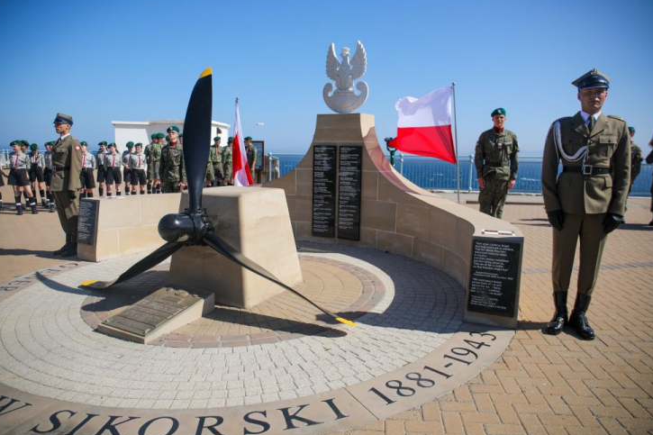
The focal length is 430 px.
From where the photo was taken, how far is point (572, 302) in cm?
505

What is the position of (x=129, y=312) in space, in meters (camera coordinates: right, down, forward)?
(-1.98, 0.96, 4.28)

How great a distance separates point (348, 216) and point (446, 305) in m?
3.39

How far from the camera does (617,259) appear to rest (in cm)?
709

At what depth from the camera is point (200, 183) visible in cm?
466

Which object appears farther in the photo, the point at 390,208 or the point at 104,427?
the point at 390,208

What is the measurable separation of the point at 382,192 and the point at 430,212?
3.71ft

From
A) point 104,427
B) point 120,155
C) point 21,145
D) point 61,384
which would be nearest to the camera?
point 104,427

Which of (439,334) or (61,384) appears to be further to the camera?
(439,334)

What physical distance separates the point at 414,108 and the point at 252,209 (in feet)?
13.1

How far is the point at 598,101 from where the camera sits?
13.2ft

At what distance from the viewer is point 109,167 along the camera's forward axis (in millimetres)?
14351

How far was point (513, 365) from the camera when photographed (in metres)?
3.55

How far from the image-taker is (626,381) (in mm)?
3325

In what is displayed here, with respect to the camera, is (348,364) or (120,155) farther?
(120,155)

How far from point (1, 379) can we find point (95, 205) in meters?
3.78

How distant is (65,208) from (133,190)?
9340 mm

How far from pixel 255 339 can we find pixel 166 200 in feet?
14.6

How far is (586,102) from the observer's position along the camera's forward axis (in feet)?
13.4

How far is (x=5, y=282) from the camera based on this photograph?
5.58m

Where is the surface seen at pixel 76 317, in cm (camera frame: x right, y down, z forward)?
(-261, 104, 445)

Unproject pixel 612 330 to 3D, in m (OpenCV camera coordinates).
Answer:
(2.84, 1.12, 4.28)

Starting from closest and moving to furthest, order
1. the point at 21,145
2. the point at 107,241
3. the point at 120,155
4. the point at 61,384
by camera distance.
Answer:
the point at 61,384
the point at 107,241
the point at 21,145
the point at 120,155
